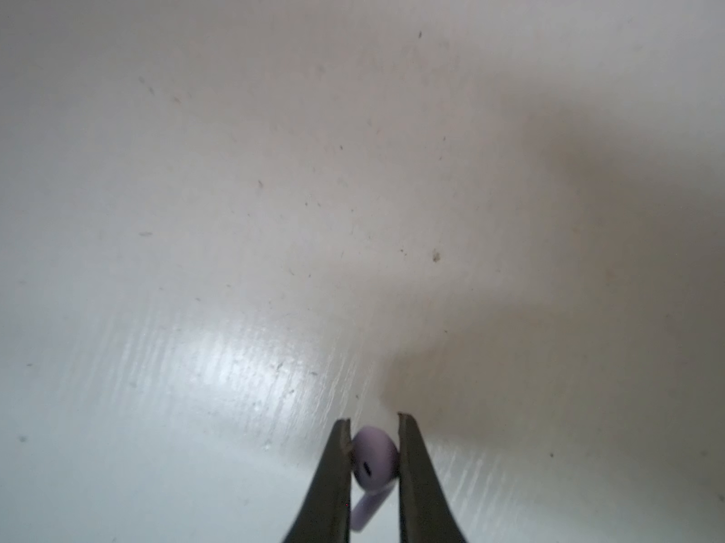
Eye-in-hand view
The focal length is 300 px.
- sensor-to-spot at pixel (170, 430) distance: 0.125 m.
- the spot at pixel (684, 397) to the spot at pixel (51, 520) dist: 0.258 m.
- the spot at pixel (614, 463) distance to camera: 0.121 m.
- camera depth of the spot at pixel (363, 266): 0.122 m.
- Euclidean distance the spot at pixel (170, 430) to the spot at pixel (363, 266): 0.099 m.
